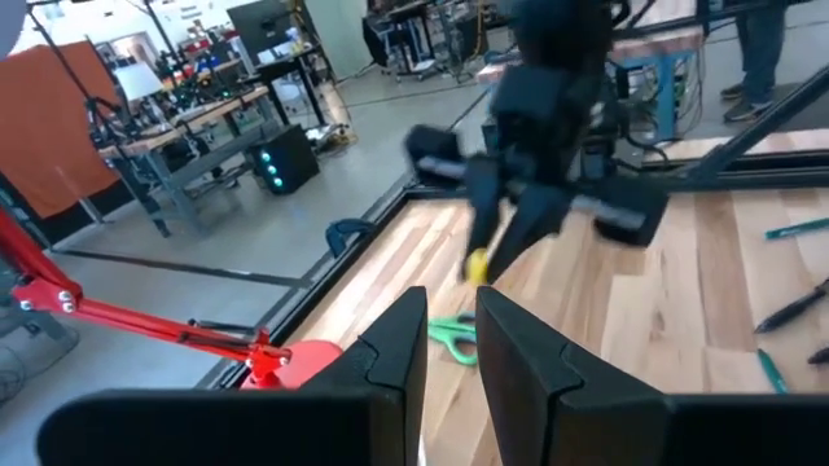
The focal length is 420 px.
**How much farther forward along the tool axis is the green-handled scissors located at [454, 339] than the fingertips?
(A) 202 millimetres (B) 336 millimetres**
B

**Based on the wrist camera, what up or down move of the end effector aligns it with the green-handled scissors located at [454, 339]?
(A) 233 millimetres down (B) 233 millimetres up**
A

